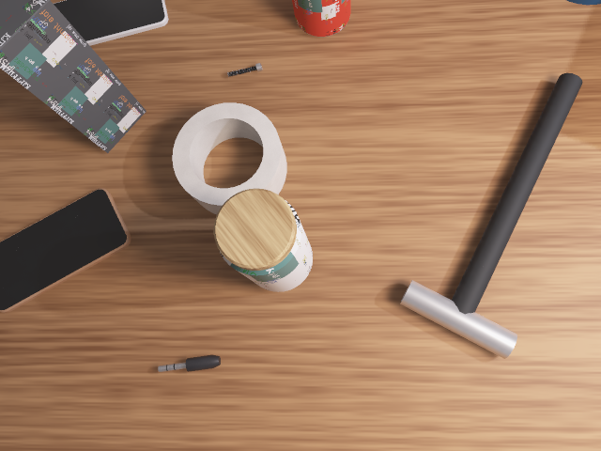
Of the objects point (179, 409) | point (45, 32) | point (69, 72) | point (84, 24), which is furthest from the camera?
point (84, 24)

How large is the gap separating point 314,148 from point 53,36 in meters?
0.26

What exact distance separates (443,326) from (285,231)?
0.20 metres

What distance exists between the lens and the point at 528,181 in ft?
1.61

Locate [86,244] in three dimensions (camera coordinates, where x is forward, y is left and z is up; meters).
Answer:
(0.541, 0.227, -0.021)

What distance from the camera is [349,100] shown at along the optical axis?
559 millimetres

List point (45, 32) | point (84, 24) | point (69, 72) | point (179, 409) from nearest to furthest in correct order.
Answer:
point (45, 32) < point (69, 72) < point (179, 409) < point (84, 24)

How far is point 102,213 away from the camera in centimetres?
54.8

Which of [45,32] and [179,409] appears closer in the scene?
[45,32]

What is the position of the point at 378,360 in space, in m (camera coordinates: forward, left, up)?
(0.488, -0.078, -0.133)

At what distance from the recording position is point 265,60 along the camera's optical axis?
1.912ft

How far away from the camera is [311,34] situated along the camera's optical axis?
1.895ft

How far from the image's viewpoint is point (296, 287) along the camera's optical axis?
1.689 ft

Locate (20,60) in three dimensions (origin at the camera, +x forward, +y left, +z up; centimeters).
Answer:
(41.3, 22.6, 13.3)

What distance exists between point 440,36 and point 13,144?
50.9cm

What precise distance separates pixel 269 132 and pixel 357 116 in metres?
0.11

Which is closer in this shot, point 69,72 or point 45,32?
point 45,32

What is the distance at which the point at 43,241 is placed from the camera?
547 mm

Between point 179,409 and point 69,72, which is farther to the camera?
point 179,409

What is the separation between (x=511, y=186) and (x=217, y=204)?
296 millimetres

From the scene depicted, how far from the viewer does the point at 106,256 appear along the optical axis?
53.9 cm

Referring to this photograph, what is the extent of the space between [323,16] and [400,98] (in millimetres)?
122

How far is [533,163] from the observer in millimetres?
494
